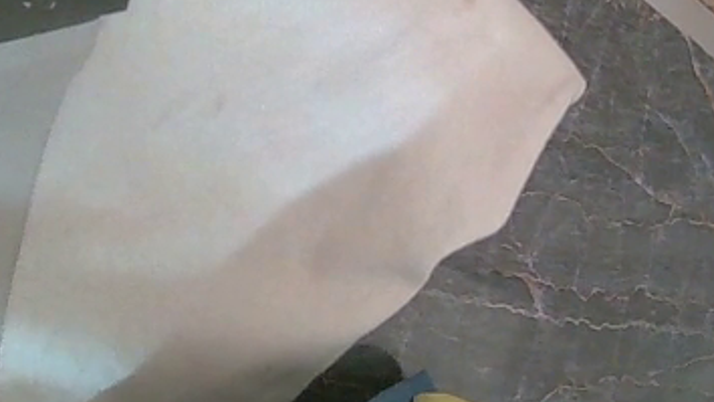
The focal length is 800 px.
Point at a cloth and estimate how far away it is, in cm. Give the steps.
Pixel: (321, 104)
Opposite edges: (87, 65), (343, 348)
Span in pixels = √((343 − 87)² + (348 − 65)²) = 382 px
Physical span ≈ 7.3 cm
Depth = focal length × physical span / span in pixels = 800 × 7.3 / 382 = 15.3 cm
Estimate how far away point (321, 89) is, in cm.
14.6
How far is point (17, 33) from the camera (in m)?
0.128
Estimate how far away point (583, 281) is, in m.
0.242
